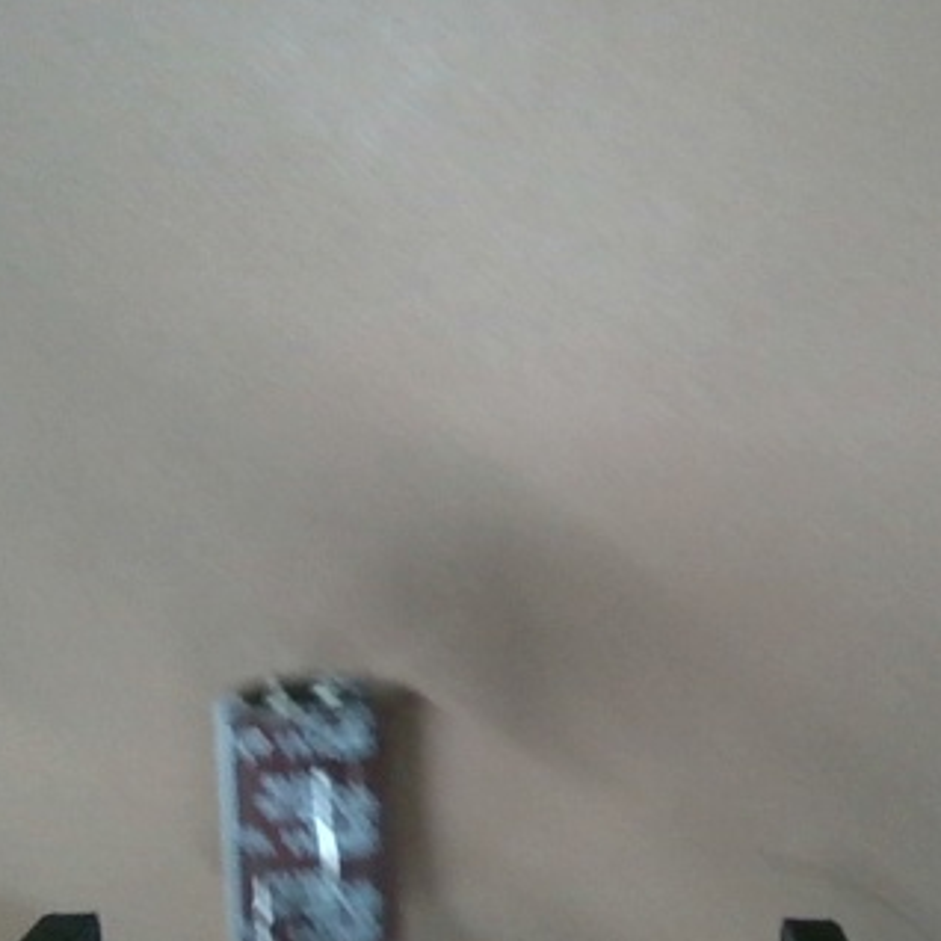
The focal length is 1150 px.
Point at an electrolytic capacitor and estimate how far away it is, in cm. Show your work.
Position in the image: (297, 741)
Edges: (222, 835), (387, 825)
Size in the image = √((387 - 222)² + (835 - 825)²) = 165 px
Physical size ≈ 2.8 cm
Depth = focal length × physical size / size in the image = 1150 × 2.8 / 165 = 19.5 cm
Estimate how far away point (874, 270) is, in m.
0.188
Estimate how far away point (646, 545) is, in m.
0.199
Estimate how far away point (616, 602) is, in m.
0.201
